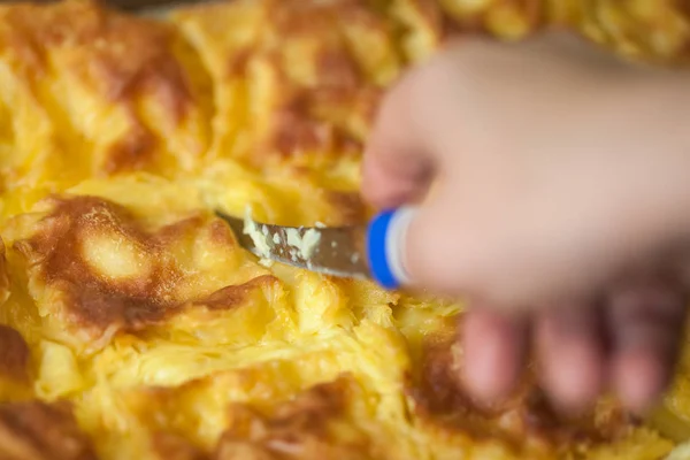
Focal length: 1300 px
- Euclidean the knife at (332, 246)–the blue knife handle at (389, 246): 2 in.
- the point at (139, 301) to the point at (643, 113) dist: 8 in.
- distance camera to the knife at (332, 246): 16 in.
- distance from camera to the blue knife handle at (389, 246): 14 in.
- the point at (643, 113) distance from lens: 13 in.
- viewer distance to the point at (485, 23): 23 in.
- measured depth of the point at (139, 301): 17 in.
